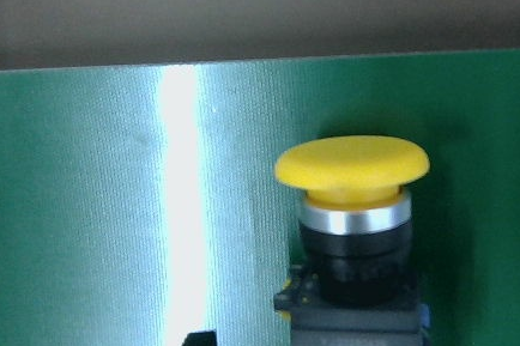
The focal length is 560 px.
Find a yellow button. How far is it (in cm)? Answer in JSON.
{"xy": [352, 171], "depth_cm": 13.7}
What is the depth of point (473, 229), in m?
0.16
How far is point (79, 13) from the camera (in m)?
0.24
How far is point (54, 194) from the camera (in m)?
0.18
